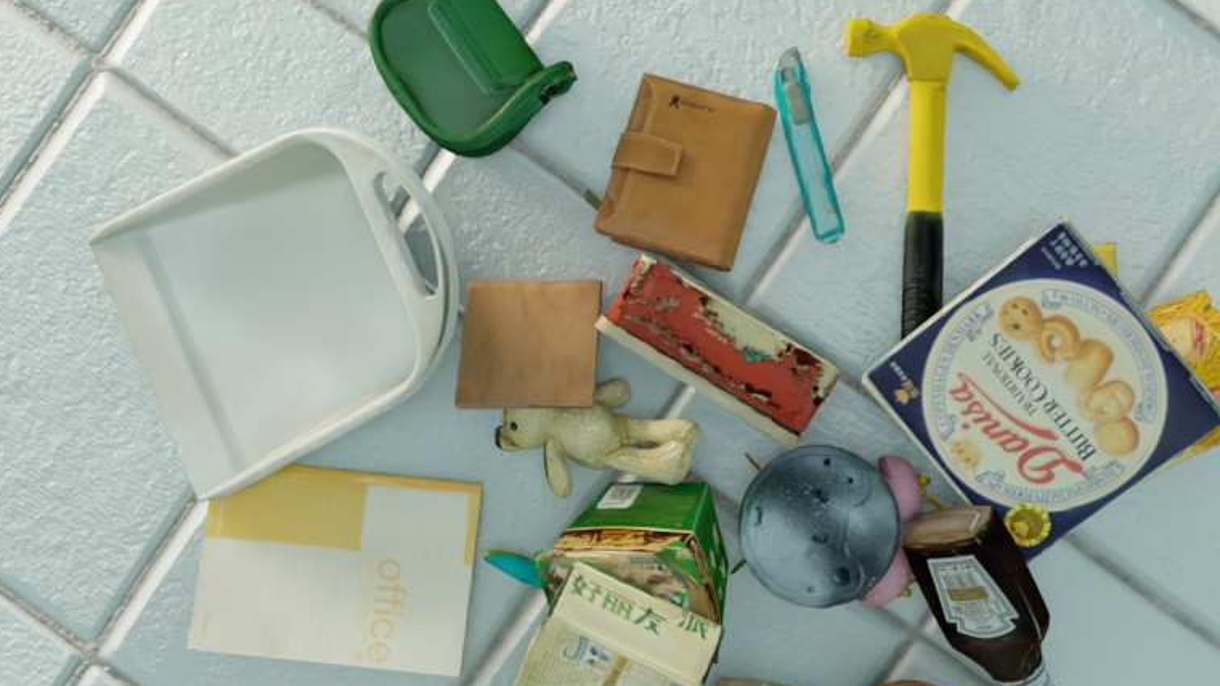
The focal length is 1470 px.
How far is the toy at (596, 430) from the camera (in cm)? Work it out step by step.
Opposite edges: (499, 448), (697, 425)
True size across the view ≈ 14.4 cm
Size in pixels = sqrt((697 - 499)^2 + (448 - 425)^2) = 199 px
Distance from the camera = focal length * true size / size in pixels = 1470 * 14.4 / 199 = 106.4 cm
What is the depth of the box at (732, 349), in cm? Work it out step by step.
Opposite edges: (621, 287), (819, 409)
True size across the view ≈ 16.8 cm
Size in pixels = sqrt((819 - 621)^2 + (409 - 287)^2) = 233 px
Distance from the camera = focal length * true size / size in pixels = 1470 * 16.8 / 233 = 106.0 cm
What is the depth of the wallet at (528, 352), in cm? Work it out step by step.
Opposite edges: (460, 344), (598, 344)
True size across the view ≈ 10.0 cm
Size in pixels = 598 - 460 = 138 px
Distance from the camera = focal length * true size / size in pixels = 1470 * 10.0 / 138 = 106.5 cm
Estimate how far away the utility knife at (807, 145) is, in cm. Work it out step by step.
Opposite edges: (783, 53), (830, 243)
True size across the view ≈ 14.7 cm
Size in pixels = sqrt((830 - 783)^2 + (243 - 53)^2) = 196 px
Distance from the camera = focal length * true size / size in pixels = 1470 * 14.7 / 196 = 110.2 cm
